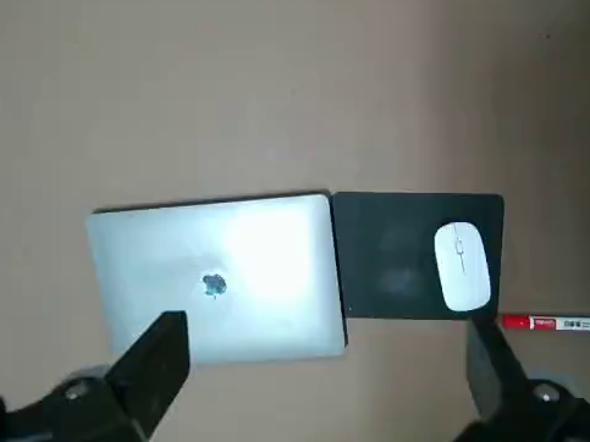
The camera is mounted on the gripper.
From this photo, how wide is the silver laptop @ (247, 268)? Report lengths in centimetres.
About 20.9 centimetres.

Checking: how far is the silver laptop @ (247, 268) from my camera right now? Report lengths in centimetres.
Around 59.0 centimetres.

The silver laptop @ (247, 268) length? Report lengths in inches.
I'd put the silver laptop @ (247, 268) at 12.0 inches.

